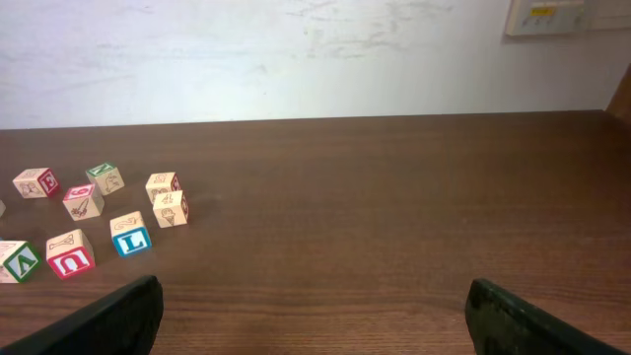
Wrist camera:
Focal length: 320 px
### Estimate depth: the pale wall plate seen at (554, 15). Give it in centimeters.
51.5 centimeters

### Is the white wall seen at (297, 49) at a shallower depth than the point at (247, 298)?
no

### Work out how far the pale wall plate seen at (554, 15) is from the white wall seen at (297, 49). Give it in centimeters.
42.5 centimeters

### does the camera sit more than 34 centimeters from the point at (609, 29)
yes

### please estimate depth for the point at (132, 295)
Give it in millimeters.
80 millimeters

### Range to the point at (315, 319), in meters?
0.270 meters

